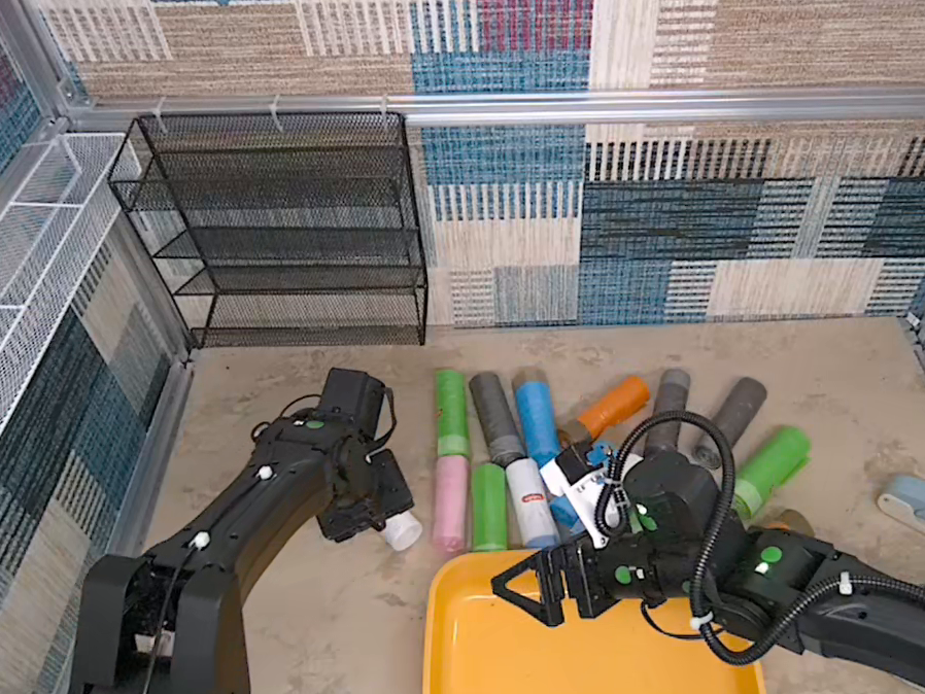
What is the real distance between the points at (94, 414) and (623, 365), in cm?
74.2
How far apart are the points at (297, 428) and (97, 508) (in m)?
0.52
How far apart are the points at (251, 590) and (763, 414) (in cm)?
78.6
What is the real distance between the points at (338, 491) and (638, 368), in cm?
61.0
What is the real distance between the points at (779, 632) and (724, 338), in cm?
74.3
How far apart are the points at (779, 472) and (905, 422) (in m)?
0.23
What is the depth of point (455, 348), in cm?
121.5
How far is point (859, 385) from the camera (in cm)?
115.8
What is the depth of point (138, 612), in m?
0.51
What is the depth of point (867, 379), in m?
1.18
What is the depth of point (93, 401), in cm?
102.6
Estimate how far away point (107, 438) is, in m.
1.06
